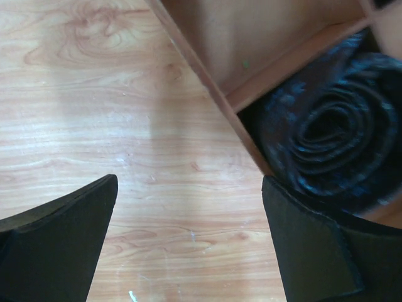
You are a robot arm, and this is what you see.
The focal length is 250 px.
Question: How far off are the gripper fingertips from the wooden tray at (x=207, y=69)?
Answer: approx 79 mm

